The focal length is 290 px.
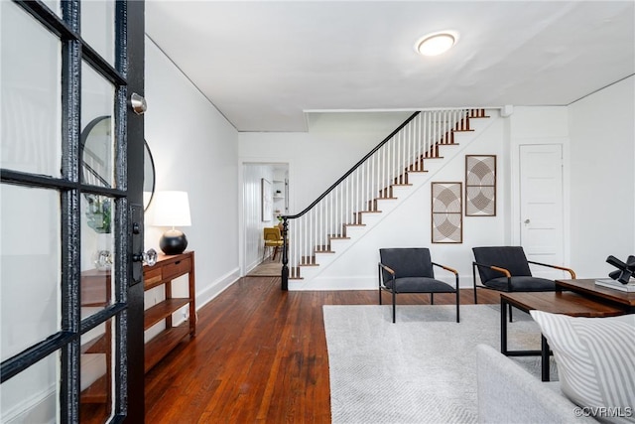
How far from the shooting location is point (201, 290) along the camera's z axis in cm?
364

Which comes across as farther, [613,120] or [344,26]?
[613,120]

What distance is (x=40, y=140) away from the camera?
2.17 feet

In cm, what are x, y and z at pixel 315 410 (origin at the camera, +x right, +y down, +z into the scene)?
(-2, 120, 174)

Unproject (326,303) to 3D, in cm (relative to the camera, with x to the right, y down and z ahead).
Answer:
(13, 123, 386)

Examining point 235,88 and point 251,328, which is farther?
point 235,88

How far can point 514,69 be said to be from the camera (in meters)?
3.23

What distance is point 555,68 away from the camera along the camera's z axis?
10.6ft

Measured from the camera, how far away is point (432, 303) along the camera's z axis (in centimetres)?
367

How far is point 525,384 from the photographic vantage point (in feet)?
3.05

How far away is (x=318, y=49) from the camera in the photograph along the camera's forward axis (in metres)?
2.75

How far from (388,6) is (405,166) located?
3109mm

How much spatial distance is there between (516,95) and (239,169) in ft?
14.9

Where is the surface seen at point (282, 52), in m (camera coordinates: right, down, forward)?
(-0.34, -1.55, 2.79)

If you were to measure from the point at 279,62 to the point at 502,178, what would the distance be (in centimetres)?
392

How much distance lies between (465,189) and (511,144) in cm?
94

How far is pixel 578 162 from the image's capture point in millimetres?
4207

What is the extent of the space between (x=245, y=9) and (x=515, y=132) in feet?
14.2

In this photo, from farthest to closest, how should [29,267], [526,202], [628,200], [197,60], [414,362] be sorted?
[526,202], [628,200], [197,60], [414,362], [29,267]

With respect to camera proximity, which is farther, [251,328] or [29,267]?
[251,328]

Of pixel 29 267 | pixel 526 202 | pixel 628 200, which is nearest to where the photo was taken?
pixel 29 267

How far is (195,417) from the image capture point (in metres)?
1.69

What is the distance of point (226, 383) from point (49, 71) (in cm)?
205
